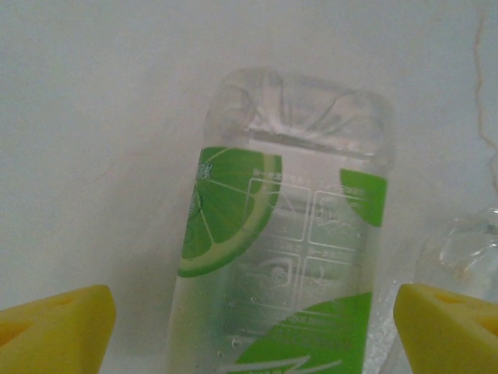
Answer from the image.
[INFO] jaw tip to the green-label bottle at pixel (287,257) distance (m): 0.026
